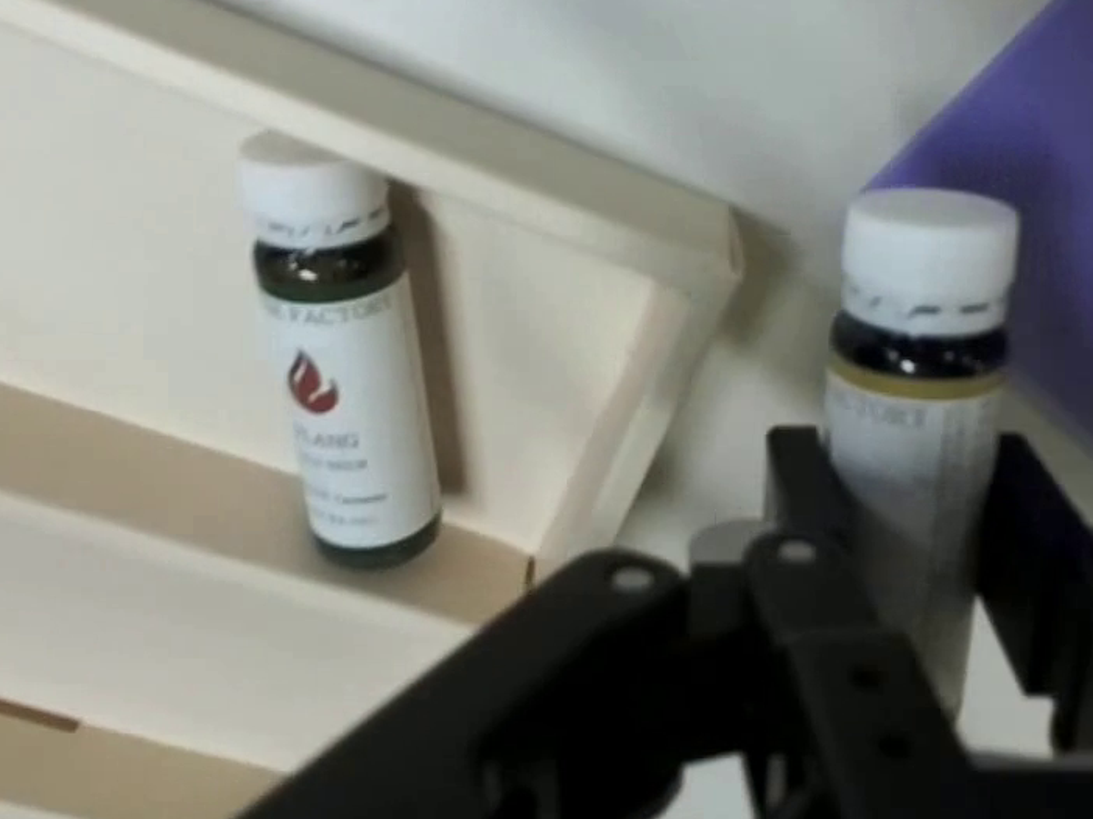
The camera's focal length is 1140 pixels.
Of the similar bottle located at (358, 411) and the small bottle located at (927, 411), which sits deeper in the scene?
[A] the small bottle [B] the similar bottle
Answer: [B] the similar bottle
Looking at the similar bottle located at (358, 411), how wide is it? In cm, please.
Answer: 2.3 centimetres
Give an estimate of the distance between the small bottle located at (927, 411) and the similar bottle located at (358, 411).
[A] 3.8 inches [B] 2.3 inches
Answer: [A] 3.8 inches
